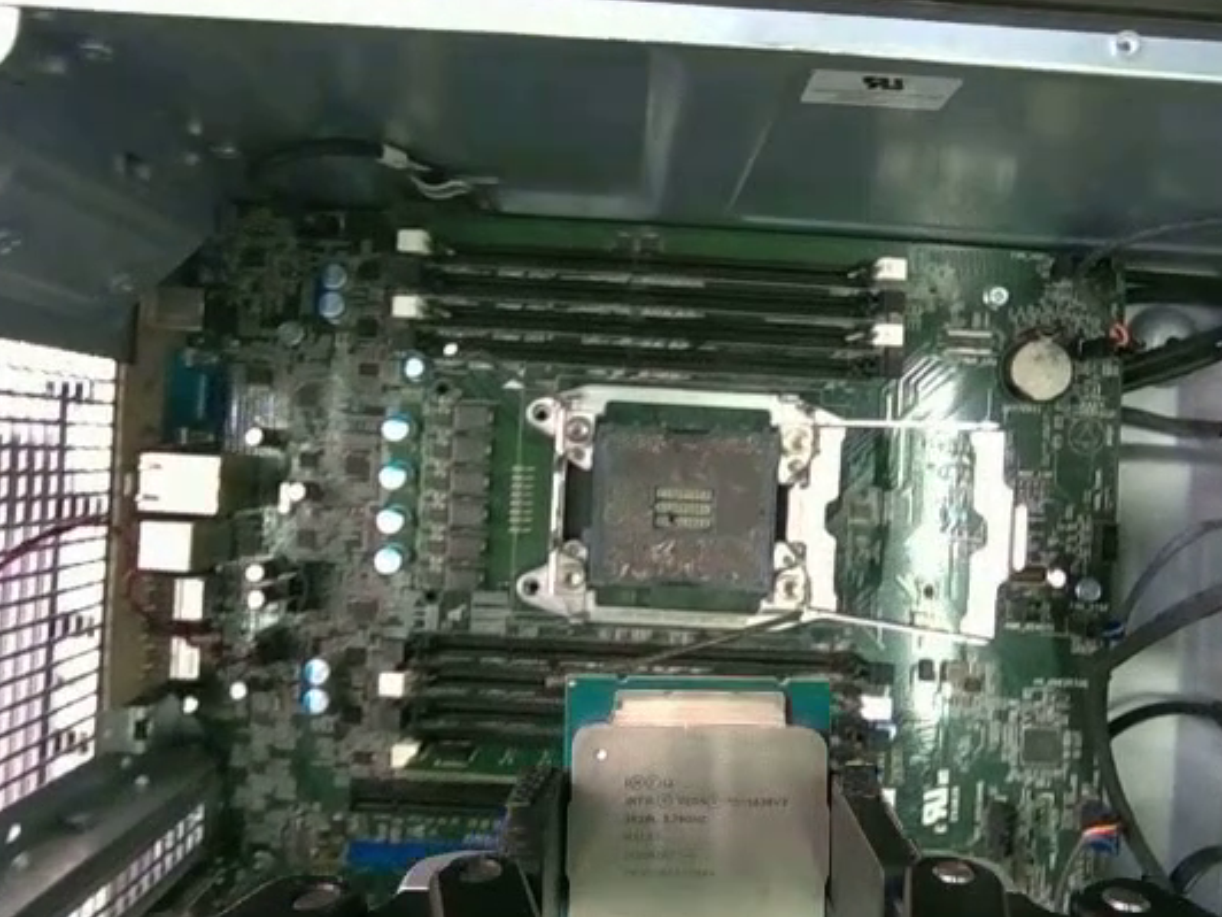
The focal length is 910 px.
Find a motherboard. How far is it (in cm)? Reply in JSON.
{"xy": [545, 451], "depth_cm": 29.3}
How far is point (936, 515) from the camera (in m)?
0.298
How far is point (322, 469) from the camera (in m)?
0.292
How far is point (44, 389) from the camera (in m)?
0.223
